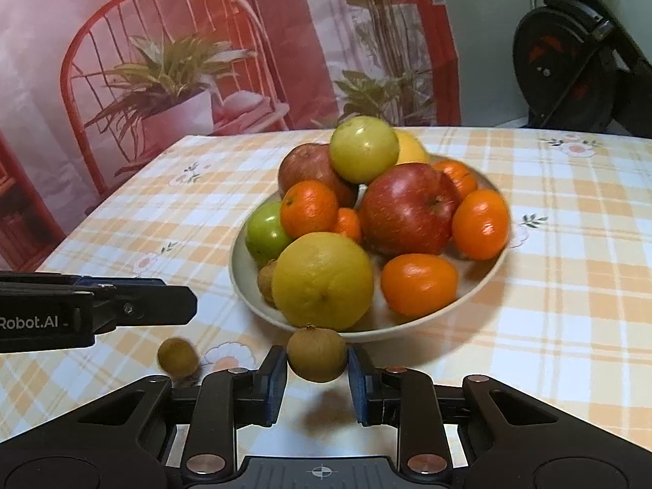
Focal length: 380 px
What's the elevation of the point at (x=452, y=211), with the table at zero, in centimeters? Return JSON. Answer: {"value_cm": 3.9}
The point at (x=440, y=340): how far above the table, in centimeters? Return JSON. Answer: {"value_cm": 0.0}
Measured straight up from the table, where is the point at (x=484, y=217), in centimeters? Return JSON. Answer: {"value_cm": 4.3}
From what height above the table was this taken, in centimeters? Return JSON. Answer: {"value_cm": 17.3}
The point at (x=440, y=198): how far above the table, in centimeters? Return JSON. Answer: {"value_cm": 4.9}
